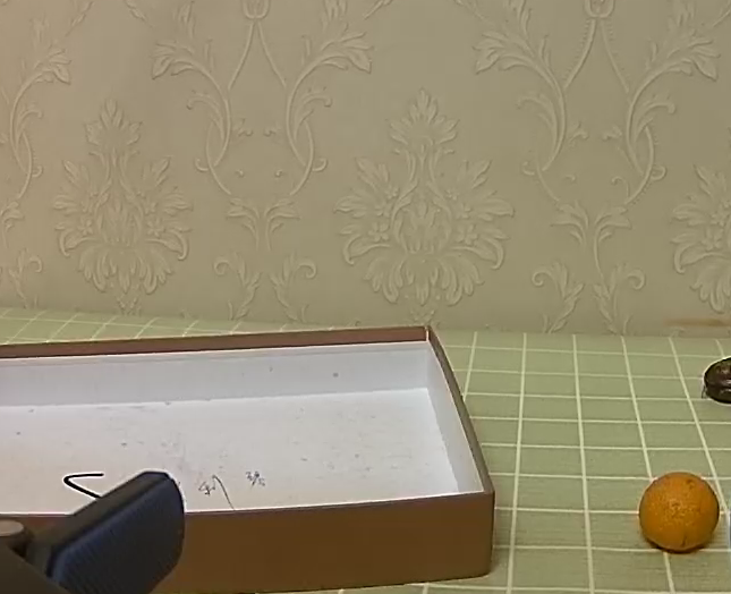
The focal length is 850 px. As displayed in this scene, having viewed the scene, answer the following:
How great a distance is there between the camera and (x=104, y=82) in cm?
68.6

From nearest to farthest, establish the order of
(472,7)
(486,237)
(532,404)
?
(532,404) → (472,7) → (486,237)

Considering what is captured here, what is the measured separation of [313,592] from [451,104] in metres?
0.400

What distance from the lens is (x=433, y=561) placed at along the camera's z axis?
372mm

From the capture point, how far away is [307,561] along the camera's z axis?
367 mm

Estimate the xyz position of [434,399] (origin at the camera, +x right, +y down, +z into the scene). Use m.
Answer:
(0.044, 0.065, 0.538)

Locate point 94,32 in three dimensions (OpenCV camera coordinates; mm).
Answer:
(-235, -222, 673)

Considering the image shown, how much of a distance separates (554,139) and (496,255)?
10.4 cm

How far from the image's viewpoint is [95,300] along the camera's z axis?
0.751 meters

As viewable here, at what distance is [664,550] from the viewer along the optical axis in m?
0.385

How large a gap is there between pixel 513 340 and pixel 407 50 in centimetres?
23.9

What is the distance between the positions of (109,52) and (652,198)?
1.524 feet

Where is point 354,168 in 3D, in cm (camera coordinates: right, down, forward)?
(-1.0, -10.2, 67.0)

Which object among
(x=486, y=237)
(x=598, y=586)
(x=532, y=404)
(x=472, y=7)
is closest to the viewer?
(x=598, y=586)

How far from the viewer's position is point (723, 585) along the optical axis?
354mm

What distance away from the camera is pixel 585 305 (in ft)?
2.198

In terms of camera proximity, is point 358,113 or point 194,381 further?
point 358,113

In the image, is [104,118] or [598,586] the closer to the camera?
[598,586]

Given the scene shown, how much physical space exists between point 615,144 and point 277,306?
0.310 metres

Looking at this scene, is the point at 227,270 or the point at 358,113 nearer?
the point at 358,113

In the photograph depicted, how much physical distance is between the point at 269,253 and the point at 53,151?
0.220 m

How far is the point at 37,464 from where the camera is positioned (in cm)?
48.2

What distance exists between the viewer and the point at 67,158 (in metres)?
0.714
